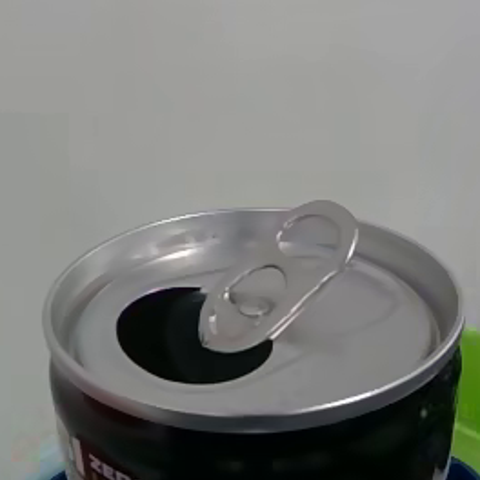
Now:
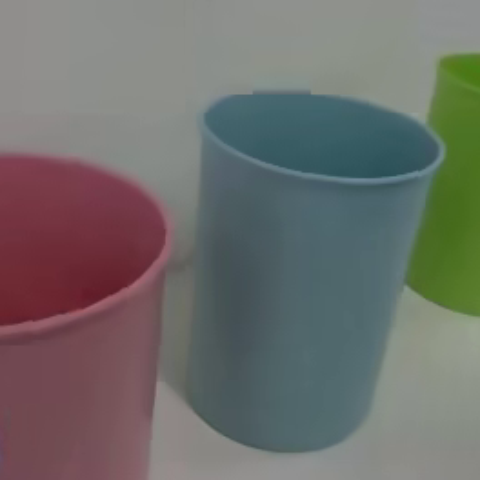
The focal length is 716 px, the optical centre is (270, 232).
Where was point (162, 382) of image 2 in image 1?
out of view
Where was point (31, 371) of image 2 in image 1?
out of view
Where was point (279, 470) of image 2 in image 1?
out of view
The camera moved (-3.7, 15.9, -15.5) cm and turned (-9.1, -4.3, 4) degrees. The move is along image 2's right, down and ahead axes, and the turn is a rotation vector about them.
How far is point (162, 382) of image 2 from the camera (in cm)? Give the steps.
Match in image 1: out of view, so can't triangulate
Depth: about 57.5 cm
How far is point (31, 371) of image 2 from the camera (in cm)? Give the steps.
Match in image 1: out of view, so can't triangulate
Depth: about 27.0 cm
